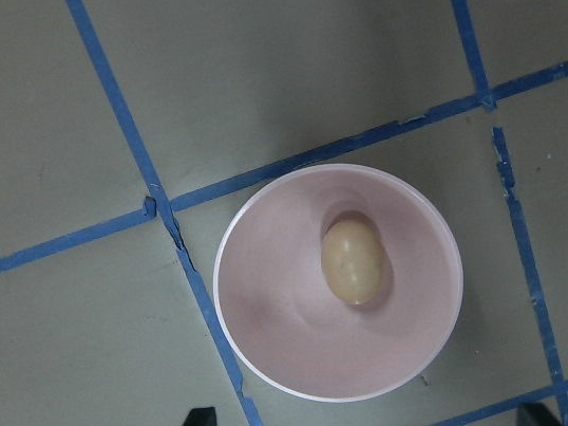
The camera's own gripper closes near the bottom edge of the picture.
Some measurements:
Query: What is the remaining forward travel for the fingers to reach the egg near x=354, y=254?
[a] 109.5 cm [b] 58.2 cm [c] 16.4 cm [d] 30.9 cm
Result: c
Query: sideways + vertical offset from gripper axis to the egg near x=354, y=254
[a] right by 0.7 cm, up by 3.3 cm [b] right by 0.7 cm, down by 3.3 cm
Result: a
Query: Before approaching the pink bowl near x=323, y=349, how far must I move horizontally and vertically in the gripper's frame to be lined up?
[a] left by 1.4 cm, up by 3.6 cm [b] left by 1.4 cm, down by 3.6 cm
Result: b
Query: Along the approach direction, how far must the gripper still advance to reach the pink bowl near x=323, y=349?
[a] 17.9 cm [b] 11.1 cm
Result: a
